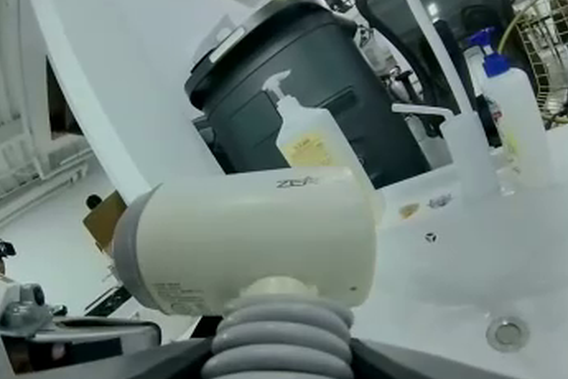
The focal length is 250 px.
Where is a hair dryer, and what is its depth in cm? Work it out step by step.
Position in the image: (252, 244)
Edge pixels: (240, 174), (247, 286)
Size in the image = √((247 − 240)² + (286 − 174)²) = 112 px
Real size ≈ 5.1 cm
Depth = focal length × real size / size in the image = 250 × 5.1 / 112 = 11.4 cm
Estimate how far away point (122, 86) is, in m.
0.615
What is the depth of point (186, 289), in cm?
11.0
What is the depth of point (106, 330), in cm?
16.9
